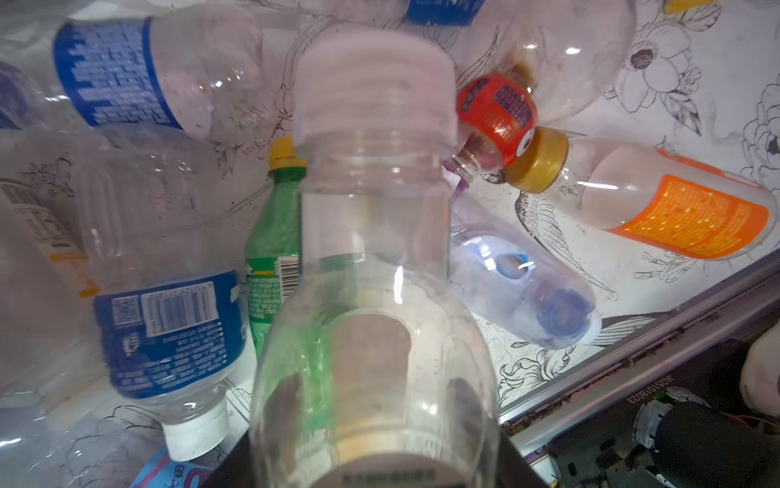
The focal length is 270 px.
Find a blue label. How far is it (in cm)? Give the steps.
Pixel: (174, 334)
Endpoints: (164, 285), (183, 386)
Size in the image = sqrt((183 - 164)^2 + (386 - 285)^2) = 103 px
Actual size: about 4.7 cm
Depth = focal length * actual size / size in the image = 270 * 4.7 / 103 = 12.3 cm
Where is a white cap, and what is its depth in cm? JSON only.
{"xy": [193, 436], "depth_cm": 14.4}
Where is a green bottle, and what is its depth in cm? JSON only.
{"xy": [272, 249], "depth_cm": 13.9}
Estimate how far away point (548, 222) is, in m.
0.224
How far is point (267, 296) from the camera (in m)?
0.137
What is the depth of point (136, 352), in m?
0.125
